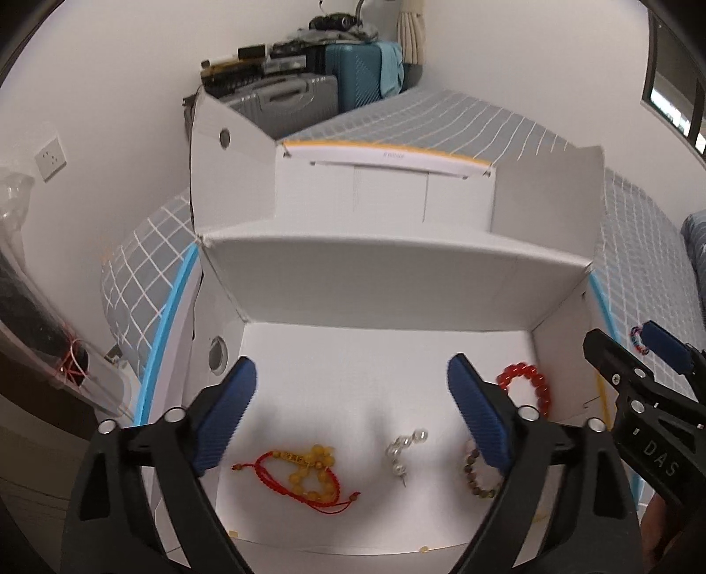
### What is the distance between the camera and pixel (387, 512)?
16.9 cm

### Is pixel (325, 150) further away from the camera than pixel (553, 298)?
yes

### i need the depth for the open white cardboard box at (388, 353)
25.7 cm

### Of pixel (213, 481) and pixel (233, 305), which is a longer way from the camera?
pixel (233, 305)

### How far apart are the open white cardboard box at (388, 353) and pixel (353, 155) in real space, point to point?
28.2 cm

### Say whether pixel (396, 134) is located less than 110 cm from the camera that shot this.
yes

